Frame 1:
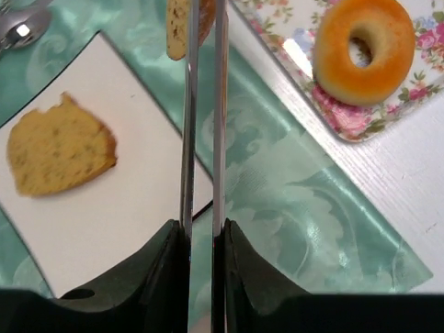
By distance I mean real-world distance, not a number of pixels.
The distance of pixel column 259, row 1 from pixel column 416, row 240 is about 27.5 cm.
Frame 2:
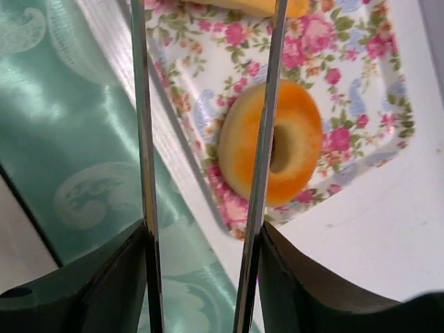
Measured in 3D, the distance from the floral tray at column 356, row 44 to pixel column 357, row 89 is 3.9 cm.
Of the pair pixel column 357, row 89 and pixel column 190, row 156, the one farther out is pixel column 357, row 89.
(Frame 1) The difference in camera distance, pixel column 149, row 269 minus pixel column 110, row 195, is -28.3 cm.
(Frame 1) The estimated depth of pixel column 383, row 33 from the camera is 30.6 cm.
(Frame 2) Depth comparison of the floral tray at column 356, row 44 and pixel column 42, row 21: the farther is the floral tray at column 356, row 44.
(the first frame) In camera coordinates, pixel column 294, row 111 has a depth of 35.7 cm.
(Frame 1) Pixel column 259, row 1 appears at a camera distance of 36.7 cm.
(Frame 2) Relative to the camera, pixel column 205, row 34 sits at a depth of 27.7 cm.
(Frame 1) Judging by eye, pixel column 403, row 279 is 32.4 cm from the camera.
